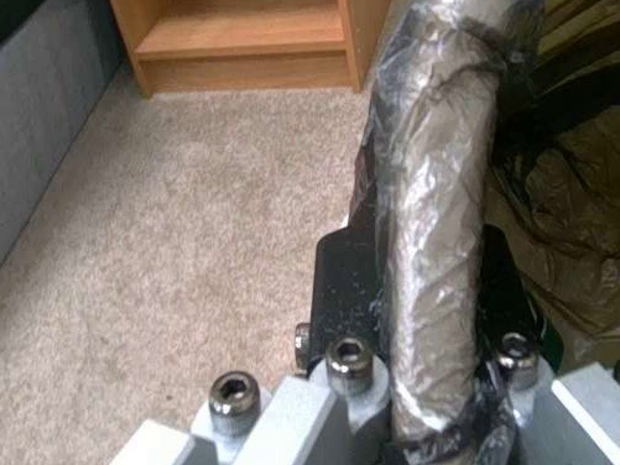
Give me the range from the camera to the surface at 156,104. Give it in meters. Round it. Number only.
1.05
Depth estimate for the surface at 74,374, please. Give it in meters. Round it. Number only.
0.75
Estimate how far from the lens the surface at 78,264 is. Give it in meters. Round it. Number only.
0.85
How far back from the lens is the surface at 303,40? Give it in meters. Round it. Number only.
0.98
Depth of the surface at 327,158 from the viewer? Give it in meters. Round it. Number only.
0.88
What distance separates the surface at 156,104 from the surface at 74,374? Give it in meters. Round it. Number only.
0.42
